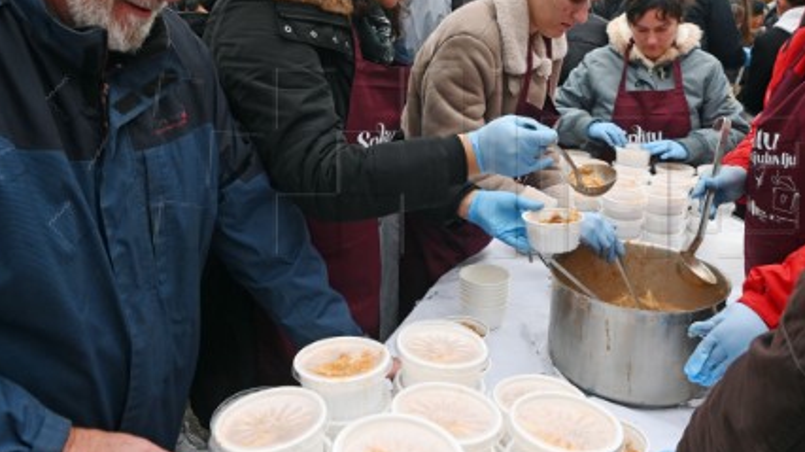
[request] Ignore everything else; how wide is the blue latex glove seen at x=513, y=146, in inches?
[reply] 4.1 inches.
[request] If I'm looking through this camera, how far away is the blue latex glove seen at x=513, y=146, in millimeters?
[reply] 1344 millimeters.
